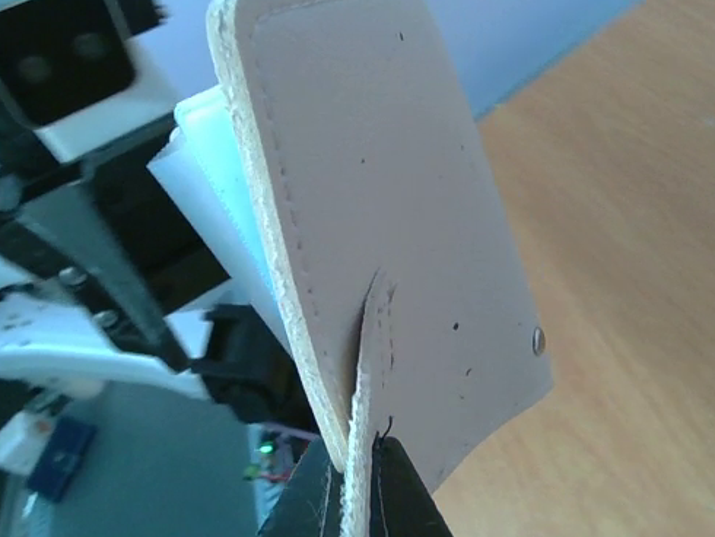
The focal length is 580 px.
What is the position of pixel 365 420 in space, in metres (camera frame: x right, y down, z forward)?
(0.001, 0.023, 0.086)

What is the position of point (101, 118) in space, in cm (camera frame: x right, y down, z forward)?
(-8.8, -5.2, 19.5)

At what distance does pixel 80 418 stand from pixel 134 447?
167mm

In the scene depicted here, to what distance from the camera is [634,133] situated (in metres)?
0.53

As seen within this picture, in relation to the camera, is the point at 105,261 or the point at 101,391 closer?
the point at 105,261

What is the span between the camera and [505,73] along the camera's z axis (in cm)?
72.4

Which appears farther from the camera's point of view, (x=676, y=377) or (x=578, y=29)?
(x=578, y=29)

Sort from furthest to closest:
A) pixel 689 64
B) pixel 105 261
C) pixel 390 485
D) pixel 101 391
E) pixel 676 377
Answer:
pixel 101 391 > pixel 689 64 > pixel 676 377 > pixel 105 261 > pixel 390 485

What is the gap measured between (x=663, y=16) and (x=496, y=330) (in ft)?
1.96

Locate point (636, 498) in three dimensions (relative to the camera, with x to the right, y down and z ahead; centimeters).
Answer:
(18.0, 14.8, 37.1)

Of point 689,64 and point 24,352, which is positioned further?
point 689,64

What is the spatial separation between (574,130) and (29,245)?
0.49m

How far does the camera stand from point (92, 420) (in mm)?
798

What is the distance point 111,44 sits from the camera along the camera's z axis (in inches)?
7.06

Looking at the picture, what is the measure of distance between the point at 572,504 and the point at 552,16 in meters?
0.56

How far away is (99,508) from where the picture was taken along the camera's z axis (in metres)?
0.68

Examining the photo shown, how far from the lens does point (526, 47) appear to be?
0.71m

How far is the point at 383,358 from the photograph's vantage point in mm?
104

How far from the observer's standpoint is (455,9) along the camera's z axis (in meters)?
0.66

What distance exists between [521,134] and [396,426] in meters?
0.56

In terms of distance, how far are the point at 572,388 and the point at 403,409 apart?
0.36m

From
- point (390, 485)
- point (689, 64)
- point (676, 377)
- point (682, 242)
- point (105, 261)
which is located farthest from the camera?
point (689, 64)

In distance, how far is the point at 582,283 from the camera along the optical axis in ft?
1.56
